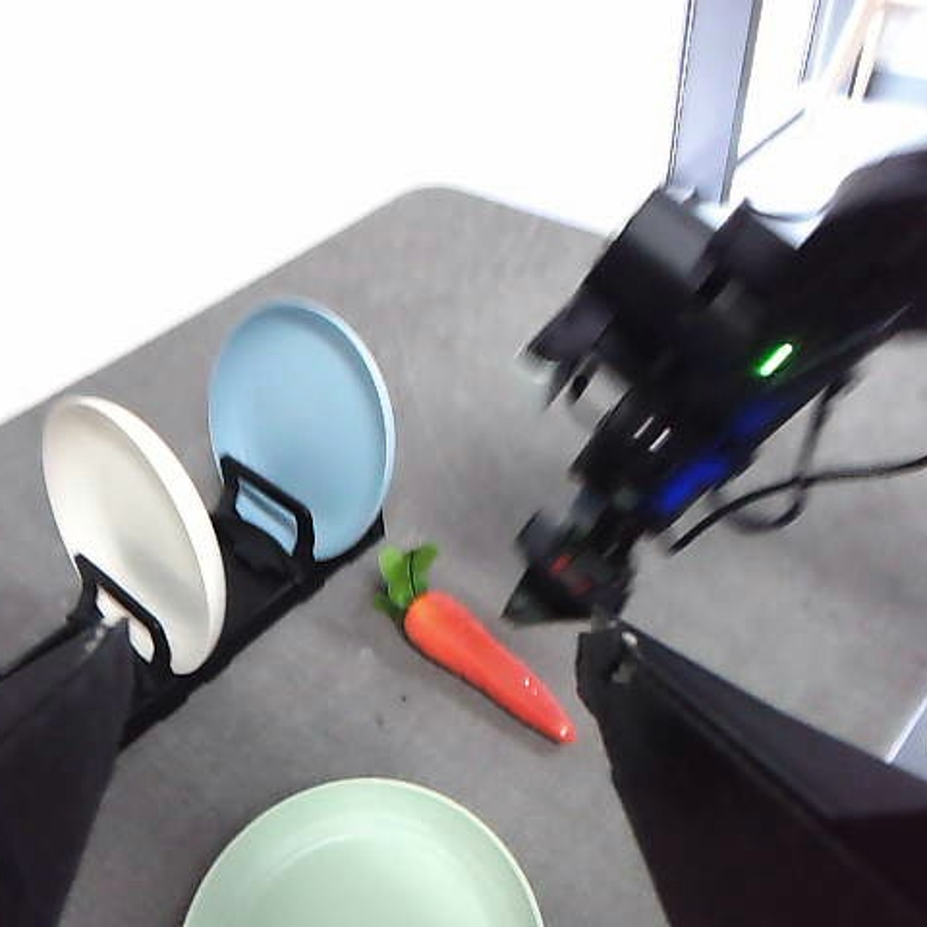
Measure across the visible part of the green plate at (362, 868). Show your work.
Actual size ≈ 17.1 cm
Edges: (221, 852), (508, 852)
Apparent size = 508 - 221 = 287 px
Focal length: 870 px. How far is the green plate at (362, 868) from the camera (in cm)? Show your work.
Depth = focal length * actual size / apparent size = 870 * 17.1 / 287 = 51.8 cm
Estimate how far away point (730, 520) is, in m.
0.715
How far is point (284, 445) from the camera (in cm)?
71.7
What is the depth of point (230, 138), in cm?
95.2
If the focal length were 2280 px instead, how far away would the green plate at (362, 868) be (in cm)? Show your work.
Depth = focal length * actual size / apparent size = 2280 * 17.1 / 287 = 135.8 cm
